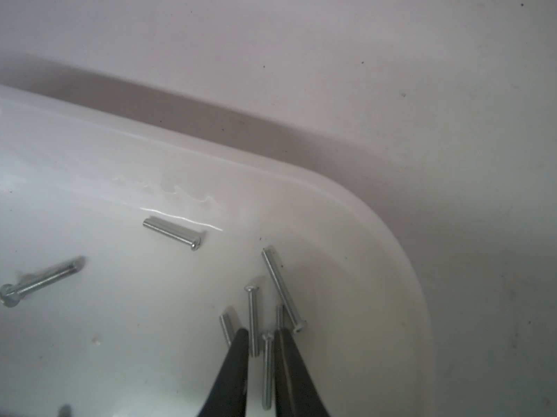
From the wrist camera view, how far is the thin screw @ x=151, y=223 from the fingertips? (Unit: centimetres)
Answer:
~8.3 cm
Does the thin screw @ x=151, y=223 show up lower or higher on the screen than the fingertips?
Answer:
higher
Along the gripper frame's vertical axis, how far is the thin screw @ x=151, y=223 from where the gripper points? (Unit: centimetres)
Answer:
up by 2.1 cm
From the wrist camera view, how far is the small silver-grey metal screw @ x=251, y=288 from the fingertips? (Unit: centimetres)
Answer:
~3.5 cm
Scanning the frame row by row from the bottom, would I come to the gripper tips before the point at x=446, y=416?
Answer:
no
